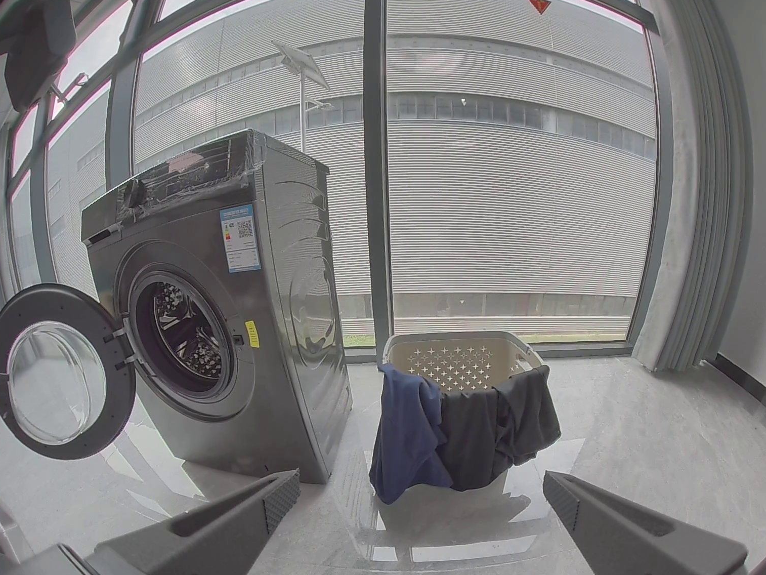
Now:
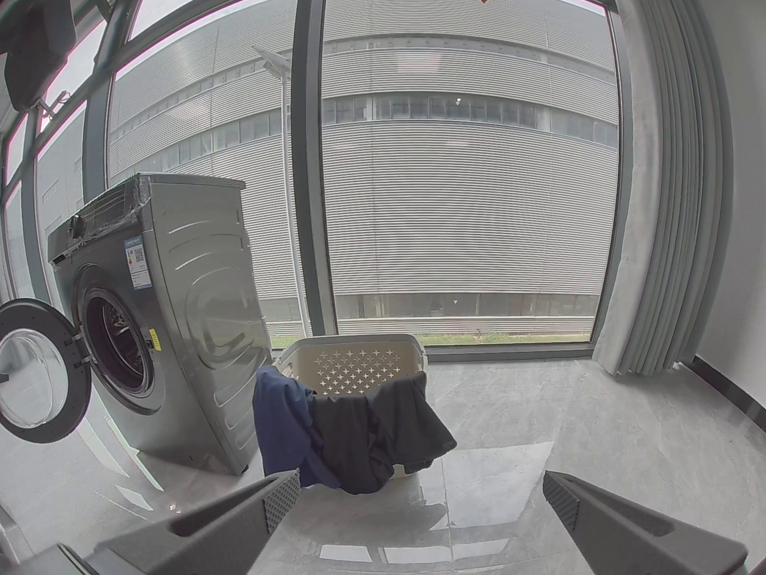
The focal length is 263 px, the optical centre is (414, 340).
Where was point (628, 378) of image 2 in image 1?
[664, 374]
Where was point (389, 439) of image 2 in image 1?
[514, 431]
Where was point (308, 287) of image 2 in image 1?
[374, 283]
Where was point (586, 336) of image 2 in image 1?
[620, 335]
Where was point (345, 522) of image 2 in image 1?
[456, 520]
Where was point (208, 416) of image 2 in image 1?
[305, 421]
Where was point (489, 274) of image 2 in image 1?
[543, 275]
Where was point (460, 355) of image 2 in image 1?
hidden
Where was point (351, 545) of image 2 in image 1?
[469, 542]
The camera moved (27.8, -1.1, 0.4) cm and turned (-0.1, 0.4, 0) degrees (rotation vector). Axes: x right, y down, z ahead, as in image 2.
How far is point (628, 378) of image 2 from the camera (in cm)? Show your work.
In image 1: (664, 374)
Lens distortion: too large to triangulate
Estimated depth: about 110.9 cm
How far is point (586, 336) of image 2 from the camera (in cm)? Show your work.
In image 1: (620, 335)
Lens distortion: too large to triangulate
Estimated depth: about 138.3 cm
